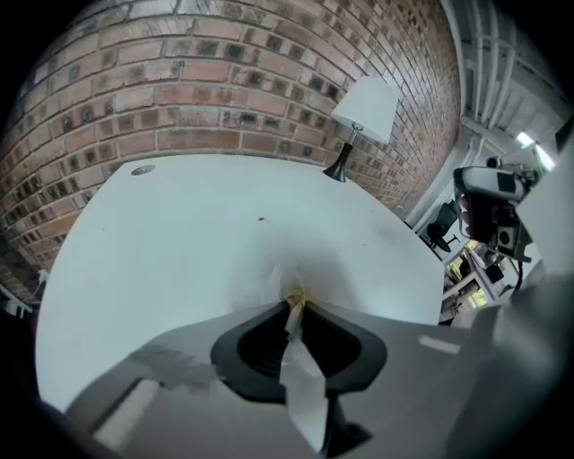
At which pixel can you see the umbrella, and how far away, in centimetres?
Umbrella not found

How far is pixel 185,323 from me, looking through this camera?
Approx. 8.1 centimetres

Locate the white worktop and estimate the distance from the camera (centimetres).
170,241, 12.4 centimetres

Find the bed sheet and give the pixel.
No bed sheet in view

